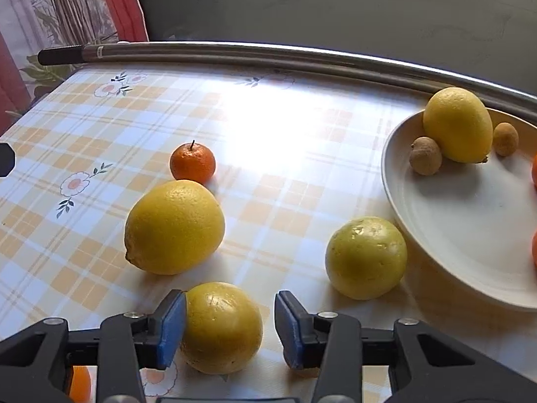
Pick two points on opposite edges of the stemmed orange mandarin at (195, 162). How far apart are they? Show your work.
Real size ≈ 3.6 cm
Opposite edges: (170, 157), (216, 166)
Size in pixels = √((216 − 170)² + (166 − 157)²) = 47 px
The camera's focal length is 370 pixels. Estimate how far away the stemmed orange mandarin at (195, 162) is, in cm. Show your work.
Depth = focal length × real size / size in pixels = 370 × 3.6 / 47 = 28.3 cm
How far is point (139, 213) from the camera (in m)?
0.21
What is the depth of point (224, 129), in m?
0.33
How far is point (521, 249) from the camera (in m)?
0.19
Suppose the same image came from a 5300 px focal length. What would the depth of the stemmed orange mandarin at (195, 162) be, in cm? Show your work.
Depth = focal length × real size / size in pixels = 5300 × 3.6 / 47 = 406.0 cm
